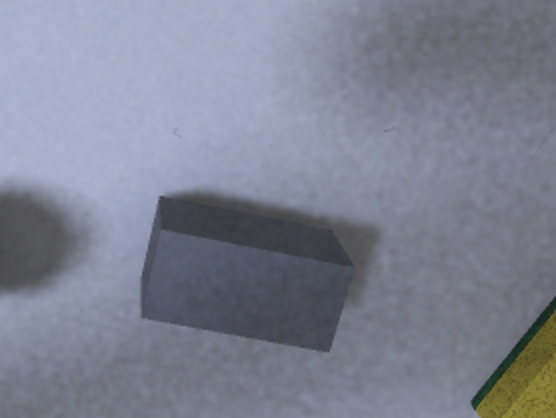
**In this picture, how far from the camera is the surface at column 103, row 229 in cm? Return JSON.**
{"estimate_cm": 38.4}

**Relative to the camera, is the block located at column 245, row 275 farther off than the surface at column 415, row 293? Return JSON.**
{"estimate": false}

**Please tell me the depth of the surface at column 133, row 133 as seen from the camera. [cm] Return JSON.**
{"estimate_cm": 37.2}

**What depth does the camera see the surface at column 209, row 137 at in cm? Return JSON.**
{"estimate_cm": 37.8}

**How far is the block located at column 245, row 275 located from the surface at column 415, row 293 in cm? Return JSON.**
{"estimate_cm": 10.7}

